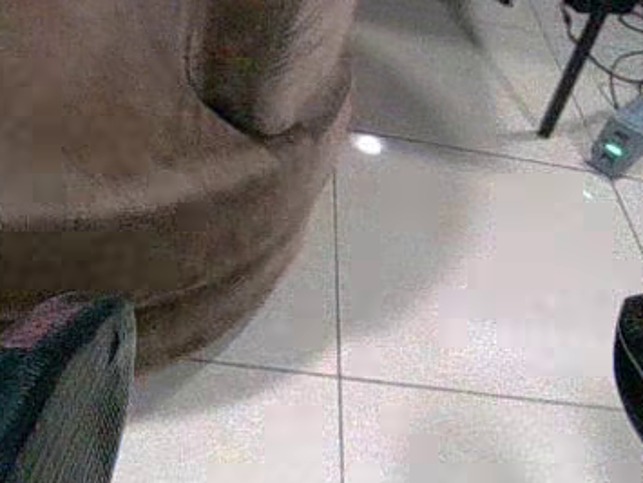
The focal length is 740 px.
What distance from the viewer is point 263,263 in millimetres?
882

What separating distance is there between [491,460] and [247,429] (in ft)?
1.02

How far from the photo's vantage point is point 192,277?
75.9 cm

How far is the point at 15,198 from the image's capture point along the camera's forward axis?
61.1cm

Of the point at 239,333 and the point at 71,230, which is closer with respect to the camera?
the point at 71,230

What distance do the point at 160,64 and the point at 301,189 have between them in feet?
0.65

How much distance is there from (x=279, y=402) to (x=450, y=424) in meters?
0.22

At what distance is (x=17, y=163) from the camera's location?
24.23 inches

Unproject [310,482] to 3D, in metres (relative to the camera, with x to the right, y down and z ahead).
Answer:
(-0.013, 0.284, 0.862)

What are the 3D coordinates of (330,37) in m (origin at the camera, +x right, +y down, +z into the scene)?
(0.009, -0.202, 0.731)

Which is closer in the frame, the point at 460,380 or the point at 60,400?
the point at 60,400

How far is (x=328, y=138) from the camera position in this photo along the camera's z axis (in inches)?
32.66

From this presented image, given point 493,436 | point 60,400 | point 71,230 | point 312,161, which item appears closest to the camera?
point 60,400

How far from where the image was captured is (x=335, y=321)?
1051mm

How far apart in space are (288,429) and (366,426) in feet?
0.33

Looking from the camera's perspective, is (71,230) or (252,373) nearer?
(71,230)

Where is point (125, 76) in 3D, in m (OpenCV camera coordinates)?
(-0.189, -0.159, 0.713)

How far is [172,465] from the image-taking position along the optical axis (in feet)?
2.78

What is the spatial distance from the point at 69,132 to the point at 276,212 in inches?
9.32

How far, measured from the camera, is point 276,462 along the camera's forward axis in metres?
0.87

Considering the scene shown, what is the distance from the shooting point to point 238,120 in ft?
2.36

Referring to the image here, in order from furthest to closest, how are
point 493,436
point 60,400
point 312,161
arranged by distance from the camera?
point 493,436, point 312,161, point 60,400
